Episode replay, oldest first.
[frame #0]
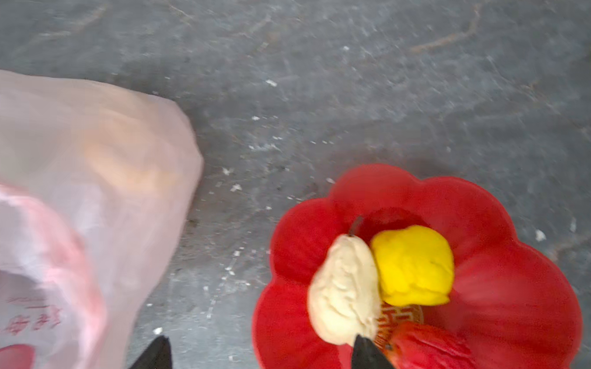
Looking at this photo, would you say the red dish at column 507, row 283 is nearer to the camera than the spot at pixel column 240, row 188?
yes

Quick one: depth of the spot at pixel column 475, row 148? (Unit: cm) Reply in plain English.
From where the picture was taken, the spot at pixel column 475, row 148 is about 35.4cm away.

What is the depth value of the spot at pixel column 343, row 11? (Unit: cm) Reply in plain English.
The estimated depth of the spot at pixel column 343, row 11 from the camera is 42.3cm.

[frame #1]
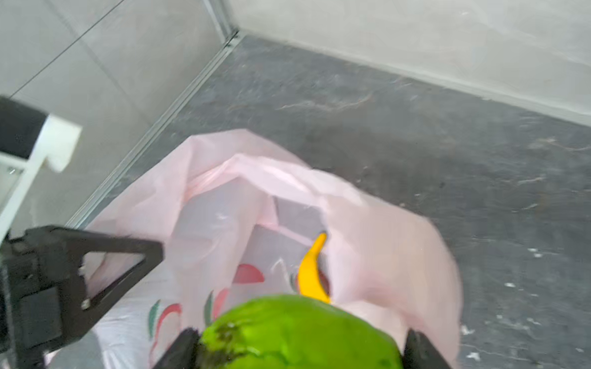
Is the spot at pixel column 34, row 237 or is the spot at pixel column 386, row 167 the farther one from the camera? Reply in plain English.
Of the spot at pixel column 34, row 237 and the spot at pixel column 386, row 167, the more remote from the camera is the spot at pixel column 386, row 167.

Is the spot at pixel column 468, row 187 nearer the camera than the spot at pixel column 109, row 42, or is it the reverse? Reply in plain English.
Comparing the spot at pixel column 468, row 187 and the spot at pixel column 109, row 42, the smaller distance from the camera belongs to the spot at pixel column 468, row 187.

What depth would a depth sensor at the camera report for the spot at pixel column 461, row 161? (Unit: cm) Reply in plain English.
The scene depth at the spot at pixel column 461, row 161 is 49.3cm.

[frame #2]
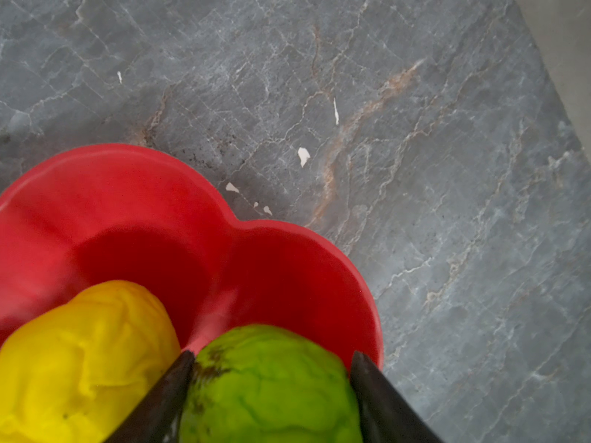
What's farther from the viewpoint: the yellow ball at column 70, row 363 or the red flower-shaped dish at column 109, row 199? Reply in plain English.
Between the yellow ball at column 70, row 363 and the red flower-shaped dish at column 109, row 199, the more distant from the lens is the red flower-shaped dish.

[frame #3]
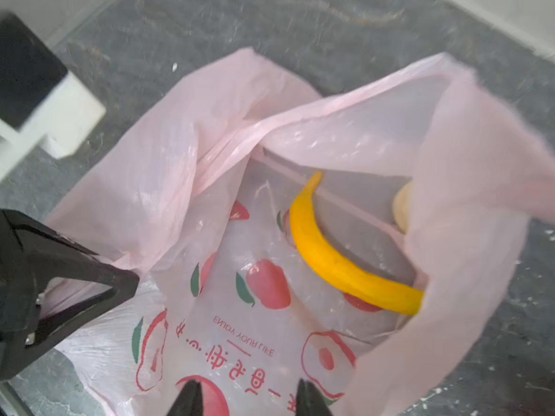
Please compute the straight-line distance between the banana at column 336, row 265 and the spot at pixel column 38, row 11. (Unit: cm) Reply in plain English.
Measured in 3D, the distance from the banana at column 336, row 265 to the spot at pixel column 38, row 11 is 55.6cm.

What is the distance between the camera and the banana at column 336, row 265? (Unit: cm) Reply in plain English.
Along the camera's viewing axis, the banana at column 336, row 265 is 34.0cm out.

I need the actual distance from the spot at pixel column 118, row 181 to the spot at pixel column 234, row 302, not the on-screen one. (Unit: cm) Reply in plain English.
The 3D distance between the spot at pixel column 118, row 181 and the spot at pixel column 234, row 302 comes to 19.0cm.

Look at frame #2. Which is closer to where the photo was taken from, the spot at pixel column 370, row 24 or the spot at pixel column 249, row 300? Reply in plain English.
Out of the spot at pixel column 370, row 24 and the spot at pixel column 249, row 300, closest to the camera is the spot at pixel column 249, row 300.

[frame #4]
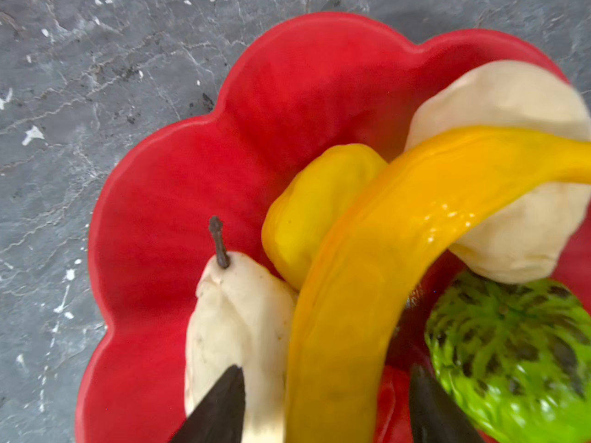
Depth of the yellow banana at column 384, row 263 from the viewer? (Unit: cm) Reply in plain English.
Looking through the camera, the yellow banana at column 384, row 263 is about 8.0cm away.

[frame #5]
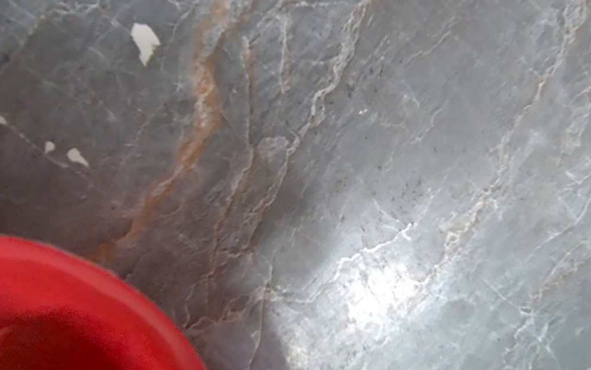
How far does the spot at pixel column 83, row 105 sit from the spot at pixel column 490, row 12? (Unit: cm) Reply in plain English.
The straight-line distance between the spot at pixel column 490, row 12 and the spot at pixel column 83, row 105 is 13.6cm.

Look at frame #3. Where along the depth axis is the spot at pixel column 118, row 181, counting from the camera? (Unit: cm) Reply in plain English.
The range from the camera to the spot at pixel column 118, row 181 is 19.9cm.

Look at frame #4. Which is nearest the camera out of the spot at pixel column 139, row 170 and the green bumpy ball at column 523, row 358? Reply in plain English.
Of the two, the spot at pixel column 139, row 170 and the green bumpy ball at column 523, row 358, the one nearest the camera is the green bumpy ball at column 523, row 358.

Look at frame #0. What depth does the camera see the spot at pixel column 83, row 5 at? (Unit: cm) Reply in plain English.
The depth of the spot at pixel column 83, row 5 is 45.9cm.

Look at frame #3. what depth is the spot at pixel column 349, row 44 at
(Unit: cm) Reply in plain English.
Along the camera's viewing axis, the spot at pixel column 349, row 44 is 45.3cm out.

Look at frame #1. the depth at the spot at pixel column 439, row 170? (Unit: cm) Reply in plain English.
Looking through the camera, the spot at pixel column 439, row 170 is about 49.5cm away.

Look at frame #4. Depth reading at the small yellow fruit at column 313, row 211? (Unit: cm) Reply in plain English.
The small yellow fruit at column 313, row 211 lies at roughly 11.5cm from the camera.

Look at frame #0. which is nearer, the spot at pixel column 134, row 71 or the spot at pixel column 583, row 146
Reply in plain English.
Comparing the spot at pixel column 134, row 71 and the spot at pixel column 583, row 146, the smaller distance from the camera belongs to the spot at pixel column 583, row 146.

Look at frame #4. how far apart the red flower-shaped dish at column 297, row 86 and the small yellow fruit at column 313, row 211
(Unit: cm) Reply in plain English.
The red flower-shaped dish at column 297, row 86 and the small yellow fruit at column 313, row 211 are 5.6cm apart.

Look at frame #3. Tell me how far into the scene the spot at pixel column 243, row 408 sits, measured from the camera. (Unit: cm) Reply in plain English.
The spot at pixel column 243, row 408 is at a depth of 27.3cm.

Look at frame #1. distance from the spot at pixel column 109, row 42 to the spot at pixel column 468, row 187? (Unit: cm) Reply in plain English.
The distance from the spot at pixel column 109, row 42 to the spot at pixel column 468, row 187 is 64.6cm.

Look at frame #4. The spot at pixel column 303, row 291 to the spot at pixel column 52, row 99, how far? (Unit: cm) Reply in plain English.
The spot at pixel column 303, row 291 and the spot at pixel column 52, row 99 sit about 18.0cm from each other.

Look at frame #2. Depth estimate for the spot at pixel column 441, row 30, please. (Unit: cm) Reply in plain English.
The photo places the spot at pixel column 441, row 30 at a depth of 17.5cm.

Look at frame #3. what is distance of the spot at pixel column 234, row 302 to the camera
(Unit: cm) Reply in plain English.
The z-distance from the camera to the spot at pixel column 234, row 302 is 34.0cm.

